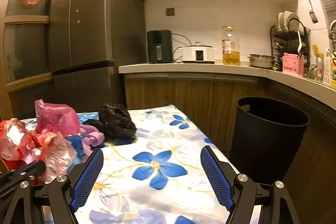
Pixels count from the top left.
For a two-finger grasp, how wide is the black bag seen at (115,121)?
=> 95 mm
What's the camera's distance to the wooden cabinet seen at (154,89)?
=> 969 mm
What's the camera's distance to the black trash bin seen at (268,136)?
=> 222 mm
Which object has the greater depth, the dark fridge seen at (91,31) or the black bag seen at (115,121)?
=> the dark fridge
